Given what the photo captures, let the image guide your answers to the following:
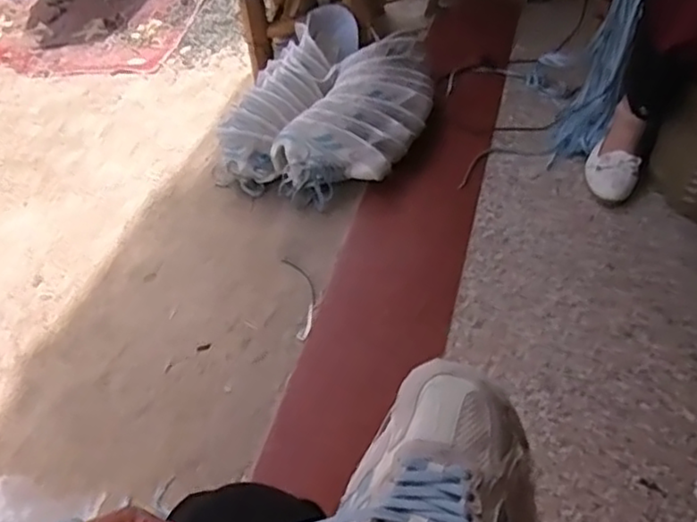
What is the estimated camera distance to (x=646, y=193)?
128.1 cm

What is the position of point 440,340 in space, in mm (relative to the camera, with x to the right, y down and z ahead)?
(143, 124, 1074)

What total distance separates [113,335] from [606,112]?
1000mm

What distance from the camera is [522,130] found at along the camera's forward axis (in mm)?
1416

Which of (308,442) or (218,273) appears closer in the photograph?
(308,442)

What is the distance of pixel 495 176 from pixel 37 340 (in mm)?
889

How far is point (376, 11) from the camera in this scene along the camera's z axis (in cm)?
180.9

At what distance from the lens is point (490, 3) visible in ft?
5.912

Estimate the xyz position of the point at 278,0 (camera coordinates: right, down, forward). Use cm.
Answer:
(-17.1, -63.7, 168.7)

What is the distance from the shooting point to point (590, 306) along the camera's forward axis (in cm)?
111.4

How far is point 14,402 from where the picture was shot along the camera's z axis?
1125 mm

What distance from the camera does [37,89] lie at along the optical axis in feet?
5.926

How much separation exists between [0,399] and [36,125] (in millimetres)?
790

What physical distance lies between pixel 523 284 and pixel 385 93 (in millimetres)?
467

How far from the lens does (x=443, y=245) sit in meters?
1.214

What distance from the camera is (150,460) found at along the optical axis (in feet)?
3.292

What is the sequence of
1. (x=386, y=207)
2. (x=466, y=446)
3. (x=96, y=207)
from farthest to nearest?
(x=96, y=207), (x=386, y=207), (x=466, y=446)

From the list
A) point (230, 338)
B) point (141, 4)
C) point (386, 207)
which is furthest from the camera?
point (141, 4)

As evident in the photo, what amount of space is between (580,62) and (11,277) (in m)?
1.241

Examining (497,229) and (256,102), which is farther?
(256,102)

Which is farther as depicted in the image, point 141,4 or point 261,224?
point 141,4

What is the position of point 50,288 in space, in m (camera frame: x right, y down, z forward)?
(-0.553, 0.051, 1.281)

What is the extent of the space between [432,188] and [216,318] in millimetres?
469
